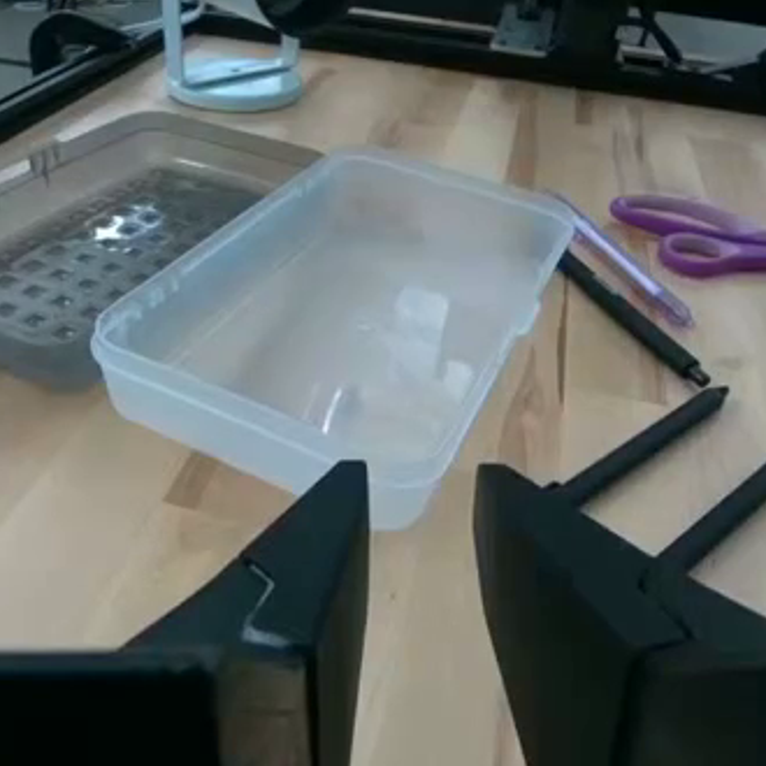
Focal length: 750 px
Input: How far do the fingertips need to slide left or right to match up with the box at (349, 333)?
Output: 0.013 m left
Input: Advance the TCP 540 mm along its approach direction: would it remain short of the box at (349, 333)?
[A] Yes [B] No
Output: B
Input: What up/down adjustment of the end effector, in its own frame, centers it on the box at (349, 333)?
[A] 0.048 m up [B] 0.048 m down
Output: B
